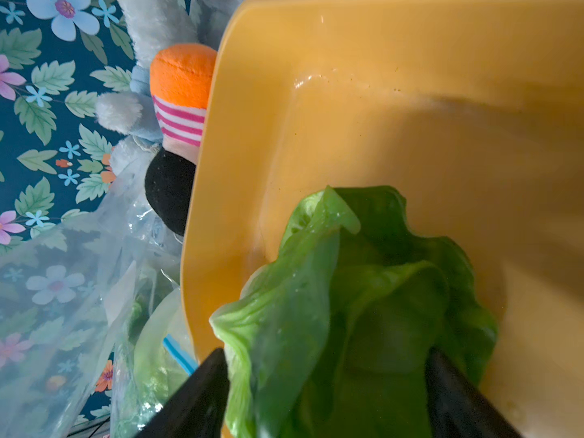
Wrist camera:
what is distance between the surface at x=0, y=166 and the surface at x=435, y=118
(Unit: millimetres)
700mm
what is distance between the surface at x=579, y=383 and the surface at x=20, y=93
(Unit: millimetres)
742mm
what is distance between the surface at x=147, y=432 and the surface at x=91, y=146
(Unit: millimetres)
648mm
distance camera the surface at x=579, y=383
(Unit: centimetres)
9.6cm
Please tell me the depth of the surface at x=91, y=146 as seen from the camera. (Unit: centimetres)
57.8cm
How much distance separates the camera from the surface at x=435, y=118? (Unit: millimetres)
137mm
